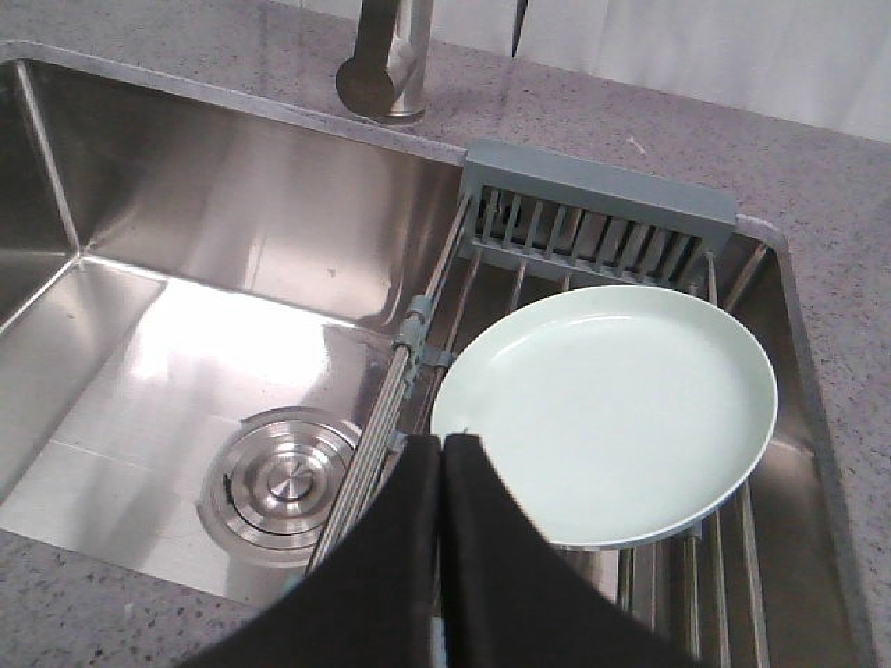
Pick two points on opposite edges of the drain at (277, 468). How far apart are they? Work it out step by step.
Actual size ≈ 12.6 cm
Endpoints: (242, 556), (302, 408)
Apparent size = √((302 − 242)² + (556 − 408)²) = 160 px
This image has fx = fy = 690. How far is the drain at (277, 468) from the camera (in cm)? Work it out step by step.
Depth = focal length × actual size / apparent size = 690 × 12.6 / 160 = 54.3 cm
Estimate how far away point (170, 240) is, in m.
0.628
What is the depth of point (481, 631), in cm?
6.5
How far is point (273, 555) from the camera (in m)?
0.494
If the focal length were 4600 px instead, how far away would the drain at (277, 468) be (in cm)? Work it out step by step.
Depth = focal length × actual size / apparent size = 4600 × 12.6 / 160 = 362.2 cm
